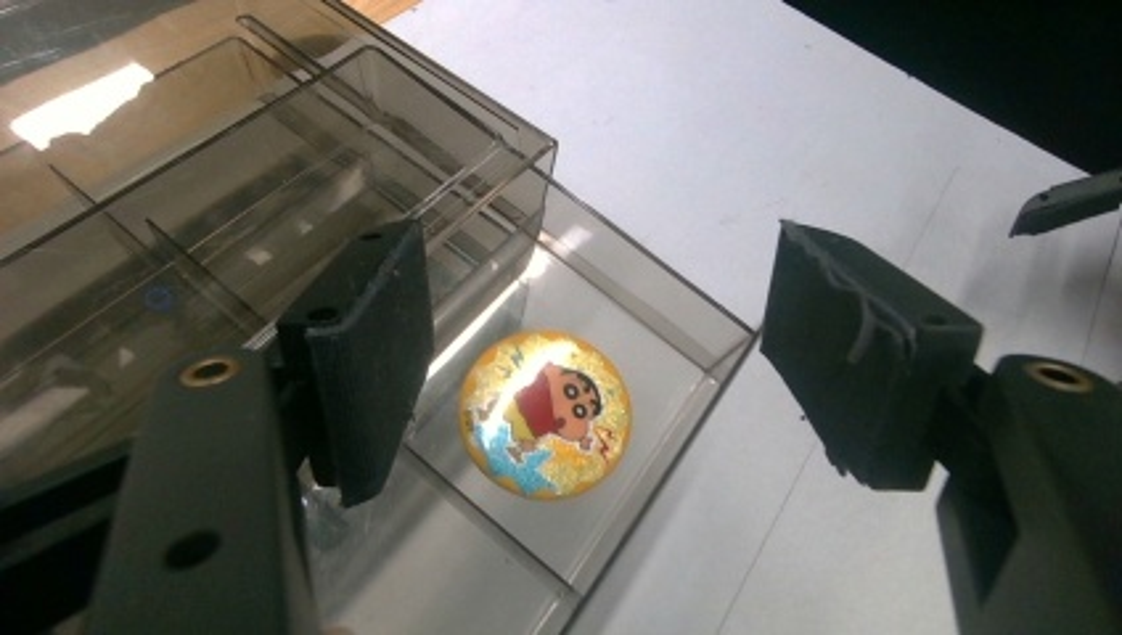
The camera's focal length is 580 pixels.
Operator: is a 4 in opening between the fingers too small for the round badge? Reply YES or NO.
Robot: NO
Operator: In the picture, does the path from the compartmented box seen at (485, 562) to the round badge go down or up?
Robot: up
